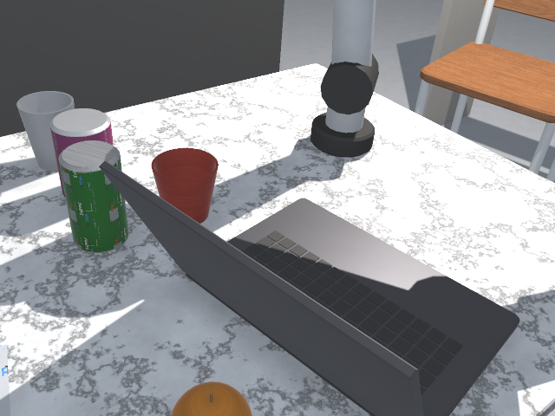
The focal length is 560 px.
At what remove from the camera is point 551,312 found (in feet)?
2.12

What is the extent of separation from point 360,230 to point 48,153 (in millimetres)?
448

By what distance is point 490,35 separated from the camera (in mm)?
2321

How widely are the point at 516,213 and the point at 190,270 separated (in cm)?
48.5

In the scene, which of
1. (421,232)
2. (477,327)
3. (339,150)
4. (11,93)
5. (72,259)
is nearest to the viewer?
(477,327)

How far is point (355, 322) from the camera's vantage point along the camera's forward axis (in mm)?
595

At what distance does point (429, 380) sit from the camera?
540mm

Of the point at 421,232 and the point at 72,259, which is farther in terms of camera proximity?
the point at 421,232

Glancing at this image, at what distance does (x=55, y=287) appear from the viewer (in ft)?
2.05

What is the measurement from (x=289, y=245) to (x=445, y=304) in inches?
7.66

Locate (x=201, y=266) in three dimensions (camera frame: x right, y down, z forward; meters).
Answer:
(-0.072, 0.055, 0.531)

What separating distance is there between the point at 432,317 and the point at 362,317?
78 mm

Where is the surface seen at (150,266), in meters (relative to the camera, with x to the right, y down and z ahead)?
(-0.150, 0.069, 0.663)

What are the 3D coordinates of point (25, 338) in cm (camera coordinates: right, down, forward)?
(-25.3, 13.1, 56.4)

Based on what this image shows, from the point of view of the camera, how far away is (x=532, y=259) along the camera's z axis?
28.45 inches

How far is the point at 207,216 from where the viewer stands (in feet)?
2.45

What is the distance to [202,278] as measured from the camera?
0.59 meters

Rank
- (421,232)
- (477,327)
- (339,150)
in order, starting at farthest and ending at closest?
(339,150) → (421,232) → (477,327)

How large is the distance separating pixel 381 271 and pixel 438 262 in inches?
3.52

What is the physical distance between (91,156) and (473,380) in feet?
1.52

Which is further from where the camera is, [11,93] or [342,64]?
[11,93]

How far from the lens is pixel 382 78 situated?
2.83m
